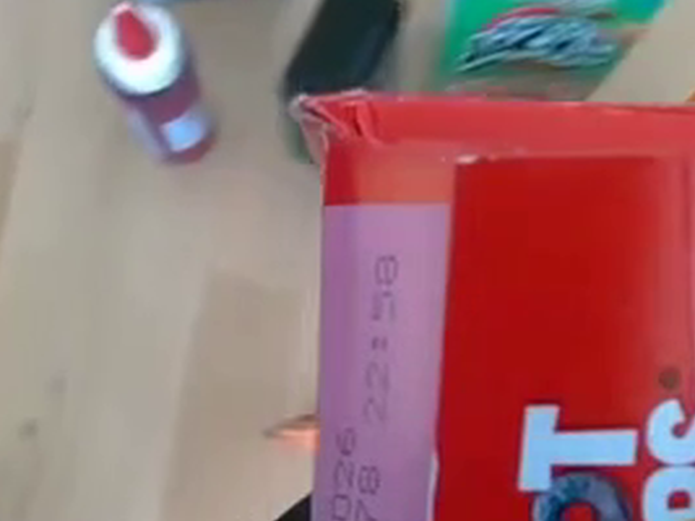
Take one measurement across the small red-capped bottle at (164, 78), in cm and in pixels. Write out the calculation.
Actual size ≈ 2.9 cm
Opposite edges: (124, 99), (194, 64)
Size in the image = sqrt((194 - 124)^2 + (99 - 64)^2) = 78 px
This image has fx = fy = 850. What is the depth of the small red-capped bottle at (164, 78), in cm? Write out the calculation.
Depth = focal length * actual size / size in the image = 850 * 2.9 / 78 = 31.6 cm
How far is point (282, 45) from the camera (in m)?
0.402
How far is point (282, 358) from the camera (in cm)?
39.6
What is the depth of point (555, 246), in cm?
6.4
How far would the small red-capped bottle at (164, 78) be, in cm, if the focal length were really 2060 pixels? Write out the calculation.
Depth = focal length * actual size / size in the image = 2060 * 2.9 / 78 = 76.6 cm
